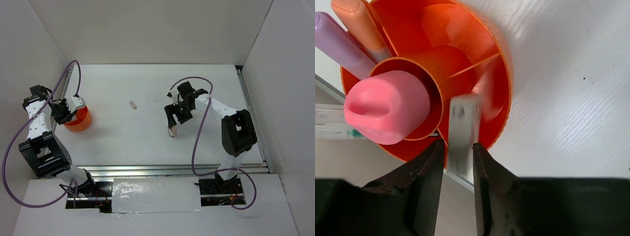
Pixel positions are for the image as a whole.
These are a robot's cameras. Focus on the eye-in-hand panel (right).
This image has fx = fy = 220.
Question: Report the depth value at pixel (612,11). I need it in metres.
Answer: 0.20 metres

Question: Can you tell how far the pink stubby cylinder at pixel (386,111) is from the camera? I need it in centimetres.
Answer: 12 centimetres

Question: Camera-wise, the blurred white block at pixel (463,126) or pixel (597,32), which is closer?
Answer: the blurred white block at pixel (463,126)

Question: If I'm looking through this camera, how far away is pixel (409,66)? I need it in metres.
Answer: 0.15 metres

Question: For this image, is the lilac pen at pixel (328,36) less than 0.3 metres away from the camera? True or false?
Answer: true

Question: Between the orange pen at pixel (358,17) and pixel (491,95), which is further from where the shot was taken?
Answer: pixel (491,95)

